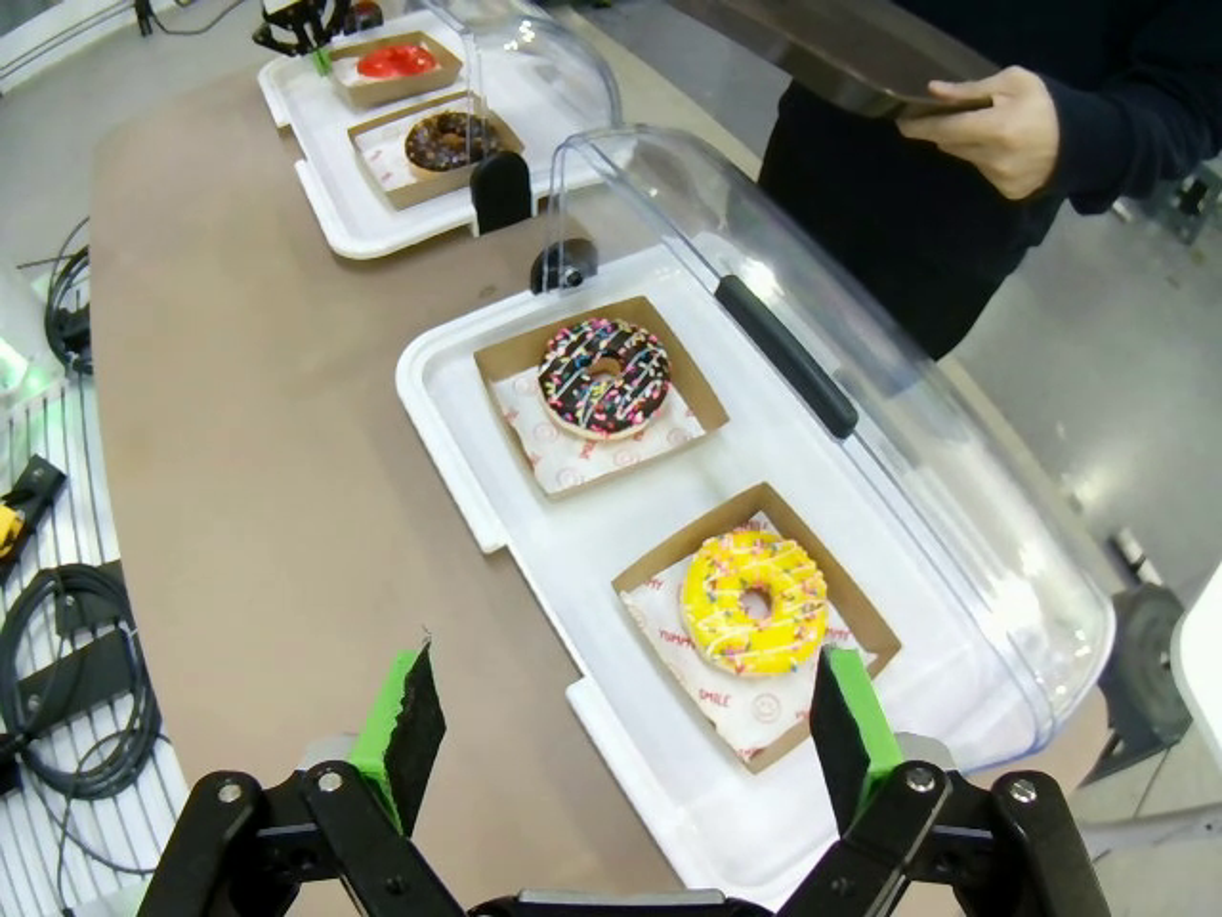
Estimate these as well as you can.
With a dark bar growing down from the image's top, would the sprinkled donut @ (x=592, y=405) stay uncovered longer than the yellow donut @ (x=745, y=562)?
No.
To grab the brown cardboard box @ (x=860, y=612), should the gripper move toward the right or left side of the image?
Right.
